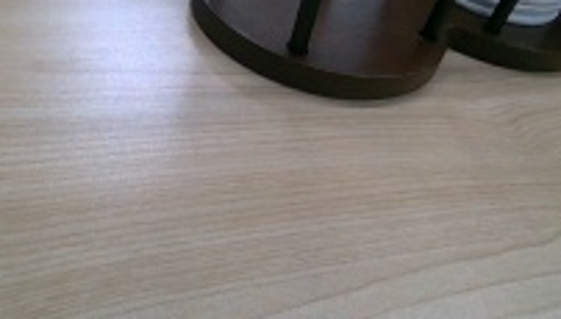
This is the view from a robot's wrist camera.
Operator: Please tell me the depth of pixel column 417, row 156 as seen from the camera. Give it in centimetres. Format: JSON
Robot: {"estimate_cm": 21.0}
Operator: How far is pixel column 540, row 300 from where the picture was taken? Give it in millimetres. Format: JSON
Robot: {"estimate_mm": 177}
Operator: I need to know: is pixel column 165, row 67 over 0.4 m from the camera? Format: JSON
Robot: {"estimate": false}
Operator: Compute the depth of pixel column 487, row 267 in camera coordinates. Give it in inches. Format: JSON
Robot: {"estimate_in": 7.1}
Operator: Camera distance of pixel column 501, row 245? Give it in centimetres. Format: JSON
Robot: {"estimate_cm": 18.9}
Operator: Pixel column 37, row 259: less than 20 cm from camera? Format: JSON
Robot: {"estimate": true}
